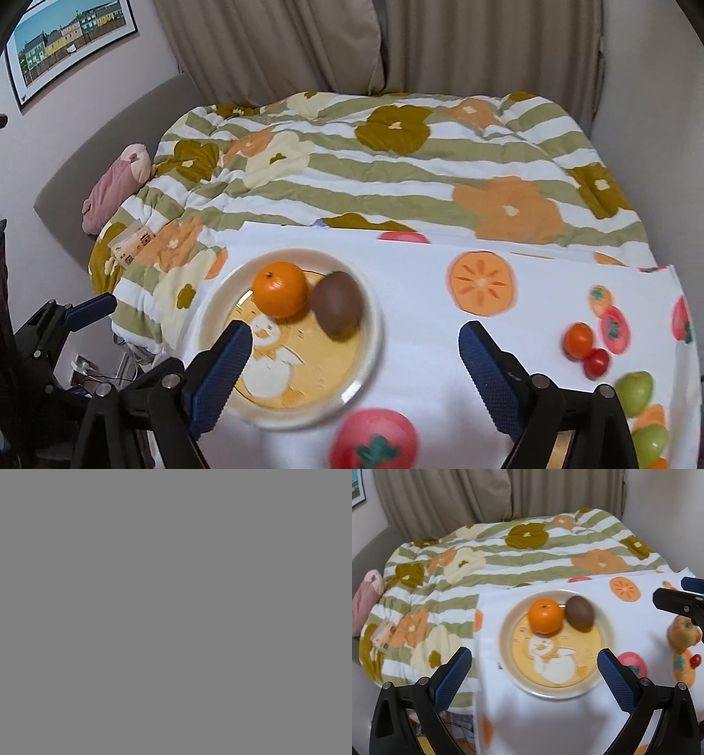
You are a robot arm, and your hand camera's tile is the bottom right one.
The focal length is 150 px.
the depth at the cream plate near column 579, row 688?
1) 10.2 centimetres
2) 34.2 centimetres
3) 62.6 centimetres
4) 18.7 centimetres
4
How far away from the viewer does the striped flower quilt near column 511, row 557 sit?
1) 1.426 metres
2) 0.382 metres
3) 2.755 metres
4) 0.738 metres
4
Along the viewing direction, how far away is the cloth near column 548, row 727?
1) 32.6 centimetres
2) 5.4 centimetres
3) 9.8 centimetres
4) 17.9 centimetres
4
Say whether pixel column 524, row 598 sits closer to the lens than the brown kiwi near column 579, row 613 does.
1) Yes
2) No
2
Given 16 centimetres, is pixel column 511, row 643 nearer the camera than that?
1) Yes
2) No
2
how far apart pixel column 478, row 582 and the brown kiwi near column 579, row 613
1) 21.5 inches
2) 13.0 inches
1
